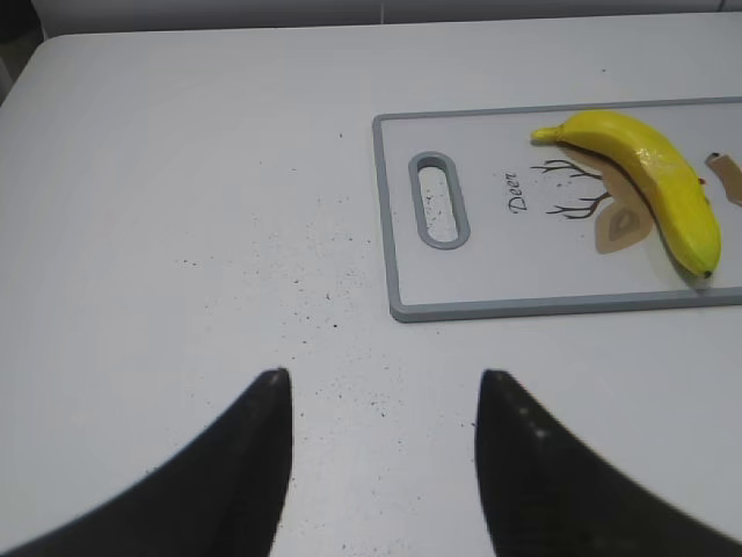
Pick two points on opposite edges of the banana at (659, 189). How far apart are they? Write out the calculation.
True size: about 15.3 cm
Edge pixels: (571, 116), (720, 240)
Apparent size = sqrt((720 - 571)^2 + (240 - 116)^2) = 194 px
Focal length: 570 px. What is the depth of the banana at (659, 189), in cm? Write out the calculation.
Depth = focal length * true size / apparent size = 570 * 15.3 / 194 = 45.0 cm
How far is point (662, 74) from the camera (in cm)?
55.7
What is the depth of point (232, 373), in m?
0.365
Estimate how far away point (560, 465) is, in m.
0.088
